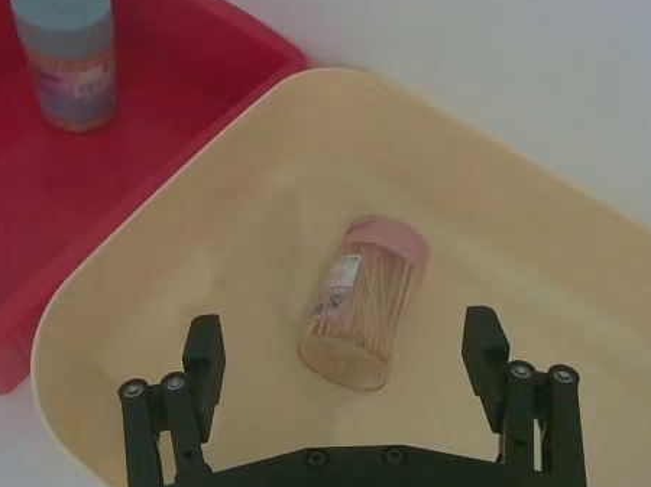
Q: Can you tell how far the point at <172, 356> is from the camera in inches?
A: ~11.5 inches.
Q: depth from camera for the point at <643, 477>
Give it in inches.
A: ~11.9 inches.
Q: Along the viewing direction, how far away is the point at <210, 36> in inches?
A: ~13.6 inches.
